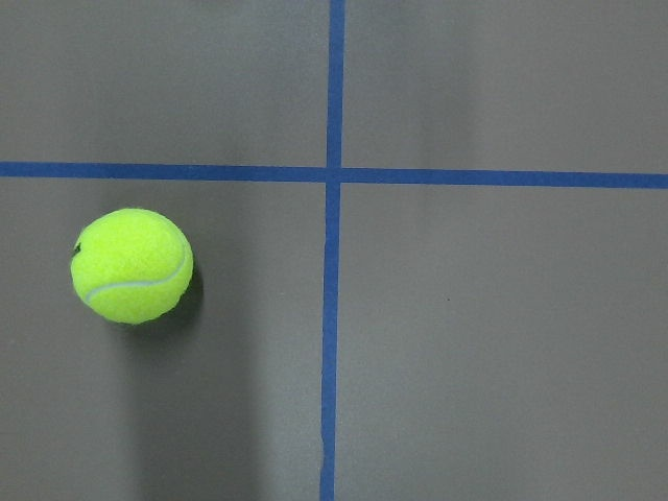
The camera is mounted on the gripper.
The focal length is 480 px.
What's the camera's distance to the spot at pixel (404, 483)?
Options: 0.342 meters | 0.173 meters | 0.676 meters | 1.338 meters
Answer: 0.342 meters
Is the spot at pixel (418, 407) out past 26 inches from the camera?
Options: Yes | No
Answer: No
